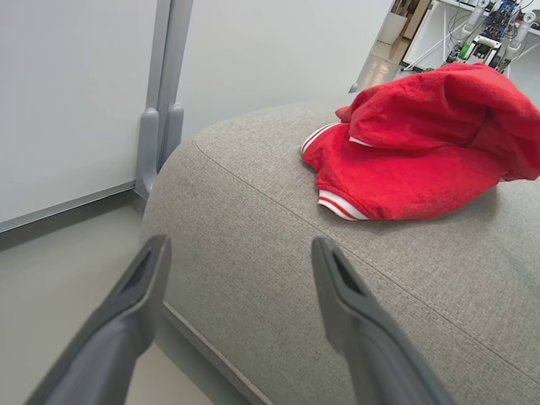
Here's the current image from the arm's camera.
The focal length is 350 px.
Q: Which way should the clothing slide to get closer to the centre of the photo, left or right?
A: left
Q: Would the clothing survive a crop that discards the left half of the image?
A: yes
